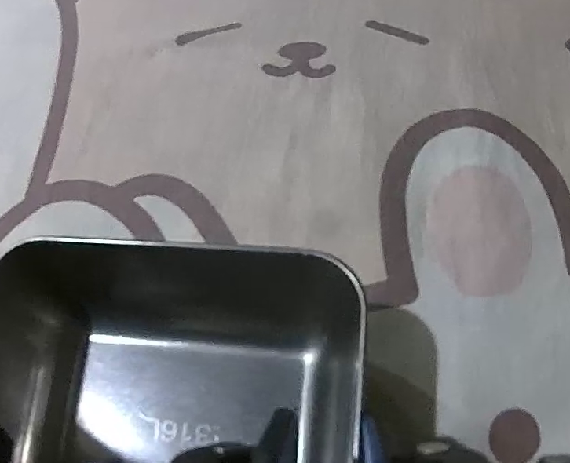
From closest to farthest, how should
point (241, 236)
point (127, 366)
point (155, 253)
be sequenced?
point (155, 253) < point (127, 366) < point (241, 236)

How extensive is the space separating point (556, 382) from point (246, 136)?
0.177 metres

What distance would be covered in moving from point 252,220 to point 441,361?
100 millimetres

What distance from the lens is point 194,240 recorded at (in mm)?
253

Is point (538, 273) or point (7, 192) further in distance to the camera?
point (7, 192)

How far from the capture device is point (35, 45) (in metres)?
0.336

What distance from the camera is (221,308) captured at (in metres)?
0.200

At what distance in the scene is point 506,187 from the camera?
249 millimetres

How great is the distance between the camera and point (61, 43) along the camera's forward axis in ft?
1.089

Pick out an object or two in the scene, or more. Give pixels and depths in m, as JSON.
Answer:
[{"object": "steel tray", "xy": [191, 338], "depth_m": 0.210}]

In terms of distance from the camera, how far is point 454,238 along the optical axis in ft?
0.788

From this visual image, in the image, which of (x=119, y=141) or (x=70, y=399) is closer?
(x=70, y=399)

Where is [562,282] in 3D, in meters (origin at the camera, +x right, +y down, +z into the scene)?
(0.116, 0.020, 0.225)

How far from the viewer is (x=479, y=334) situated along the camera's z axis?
218 millimetres

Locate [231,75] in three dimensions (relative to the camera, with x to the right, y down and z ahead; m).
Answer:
(-0.029, -0.082, 0.299)

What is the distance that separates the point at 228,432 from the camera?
193mm

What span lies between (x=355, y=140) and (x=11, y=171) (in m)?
0.179

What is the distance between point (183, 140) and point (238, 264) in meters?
0.119
